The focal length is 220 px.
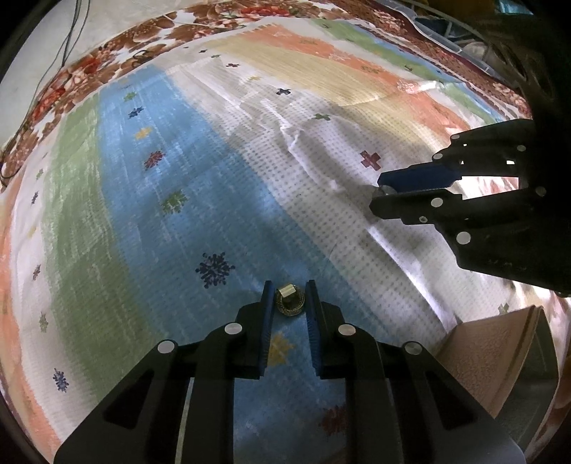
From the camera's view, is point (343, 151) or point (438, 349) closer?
point (438, 349)

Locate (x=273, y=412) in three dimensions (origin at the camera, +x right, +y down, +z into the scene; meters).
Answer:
(-0.008, 0.096, 0.090)

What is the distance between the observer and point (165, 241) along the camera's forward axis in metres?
0.128

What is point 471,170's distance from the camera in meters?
0.096

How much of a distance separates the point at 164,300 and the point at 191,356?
0.064 m

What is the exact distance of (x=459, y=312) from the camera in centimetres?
11.0

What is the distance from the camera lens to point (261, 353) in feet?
0.227

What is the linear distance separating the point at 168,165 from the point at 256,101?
0.103 metres

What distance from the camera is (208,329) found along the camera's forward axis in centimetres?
10.9

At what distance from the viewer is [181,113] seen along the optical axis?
0.586 ft

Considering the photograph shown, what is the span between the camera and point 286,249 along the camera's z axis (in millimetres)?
128

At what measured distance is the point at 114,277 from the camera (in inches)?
4.55

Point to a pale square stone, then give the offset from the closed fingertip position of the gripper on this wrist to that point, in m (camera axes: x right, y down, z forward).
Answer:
(288, 290), offset (0.000, -0.005, -0.016)

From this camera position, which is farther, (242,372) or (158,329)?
(158,329)

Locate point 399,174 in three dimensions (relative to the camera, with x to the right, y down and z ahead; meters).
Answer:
(0.073, -0.041, 0.128)

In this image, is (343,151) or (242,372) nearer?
(242,372)

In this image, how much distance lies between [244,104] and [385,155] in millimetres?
137

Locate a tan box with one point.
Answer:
(500, 353)

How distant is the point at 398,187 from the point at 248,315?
12.3 cm
